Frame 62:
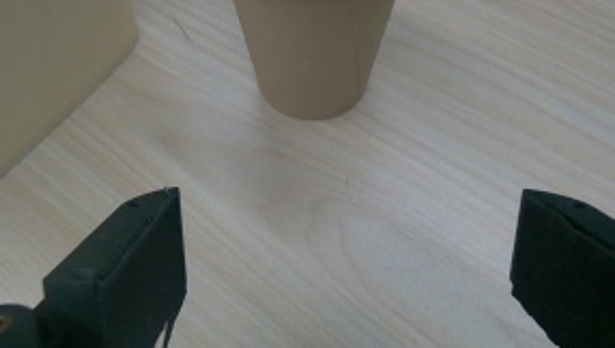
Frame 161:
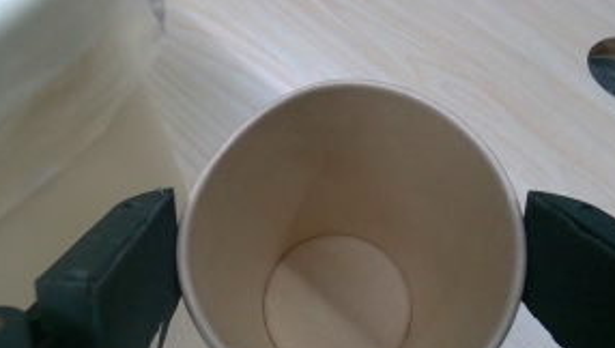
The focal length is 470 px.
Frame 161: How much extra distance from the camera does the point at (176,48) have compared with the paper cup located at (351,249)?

9.7 cm farther.

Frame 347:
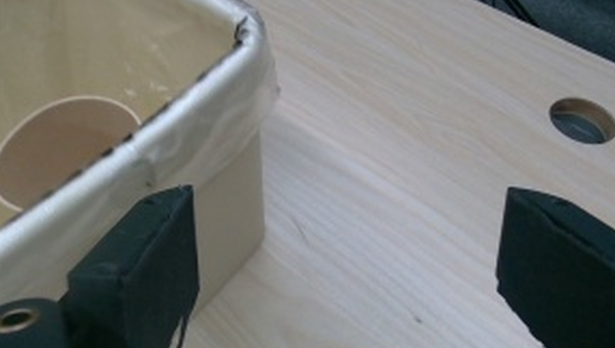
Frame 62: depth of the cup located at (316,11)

It's about 14.9 cm away.

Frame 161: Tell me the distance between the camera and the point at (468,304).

Its depth is about 10.3 cm.

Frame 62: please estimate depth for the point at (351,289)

About 17.7 cm.

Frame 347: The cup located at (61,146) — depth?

I'd estimate 24.0 cm.

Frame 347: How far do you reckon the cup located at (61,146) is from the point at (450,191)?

They're about 23.9 cm apart.

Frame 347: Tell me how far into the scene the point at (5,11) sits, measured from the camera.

That's 23.9 cm.

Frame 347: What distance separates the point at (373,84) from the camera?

I'd say 38.2 cm.

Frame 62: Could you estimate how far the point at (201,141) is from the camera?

That's 21.0 cm.

